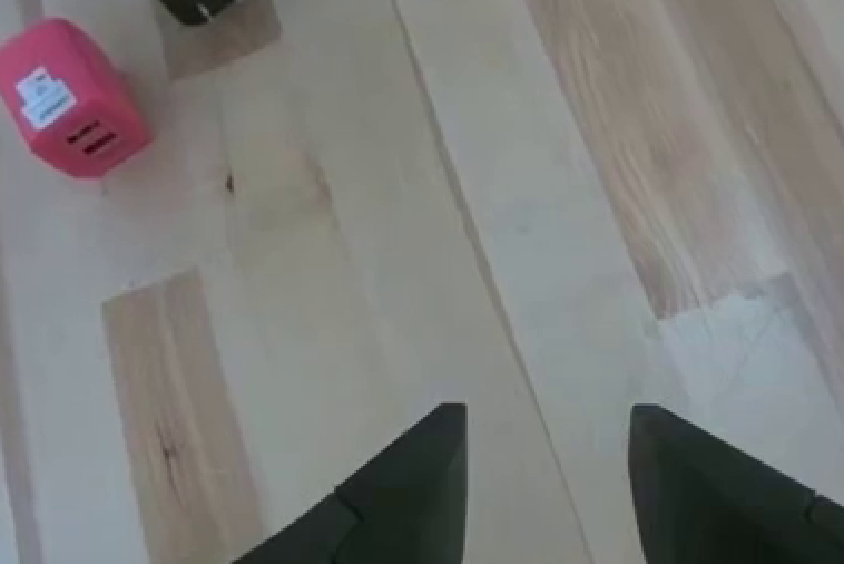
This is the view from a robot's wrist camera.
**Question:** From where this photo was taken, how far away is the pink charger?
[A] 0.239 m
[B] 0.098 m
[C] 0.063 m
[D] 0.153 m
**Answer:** A

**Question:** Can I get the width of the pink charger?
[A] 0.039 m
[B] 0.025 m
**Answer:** A

